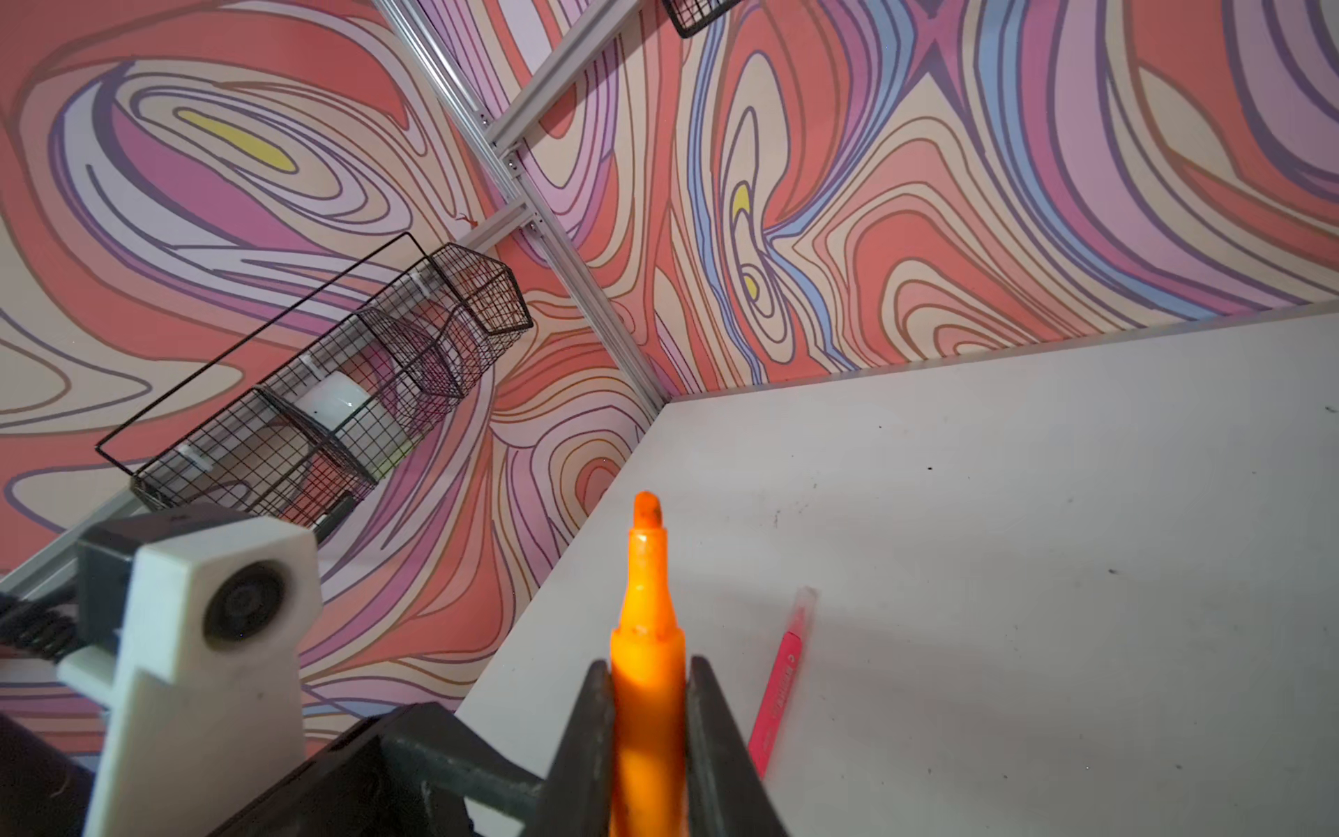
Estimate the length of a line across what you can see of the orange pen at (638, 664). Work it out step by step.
True span ≈ 1.4 cm
Edges: (611, 664), (685, 664)
Apparent span = 685 - 611 = 74 px
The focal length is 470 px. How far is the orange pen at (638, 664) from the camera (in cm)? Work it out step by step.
Depth = focal length * true span / apparent span = 470 * 1.4 / 74 = 8.9 cm
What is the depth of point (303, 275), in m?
0.528
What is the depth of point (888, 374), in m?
0.549
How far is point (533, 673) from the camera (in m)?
0.523
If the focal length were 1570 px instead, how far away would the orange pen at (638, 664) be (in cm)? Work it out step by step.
Depth = focal length * true span / apparent span = 1570 * 1.4 / 74 = 29.7 cm
